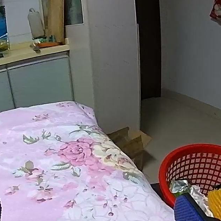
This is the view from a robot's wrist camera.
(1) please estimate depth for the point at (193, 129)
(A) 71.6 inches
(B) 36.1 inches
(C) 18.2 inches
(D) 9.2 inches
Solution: A
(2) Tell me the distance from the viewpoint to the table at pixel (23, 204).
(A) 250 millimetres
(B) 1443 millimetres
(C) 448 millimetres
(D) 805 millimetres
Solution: A
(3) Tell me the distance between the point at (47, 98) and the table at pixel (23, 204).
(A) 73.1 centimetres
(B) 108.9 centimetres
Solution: B
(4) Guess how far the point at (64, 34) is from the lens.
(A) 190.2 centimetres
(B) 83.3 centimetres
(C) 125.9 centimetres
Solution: C
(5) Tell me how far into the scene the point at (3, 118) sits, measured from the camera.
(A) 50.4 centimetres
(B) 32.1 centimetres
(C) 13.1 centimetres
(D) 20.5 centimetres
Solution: A
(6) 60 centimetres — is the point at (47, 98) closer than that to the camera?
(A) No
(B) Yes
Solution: A
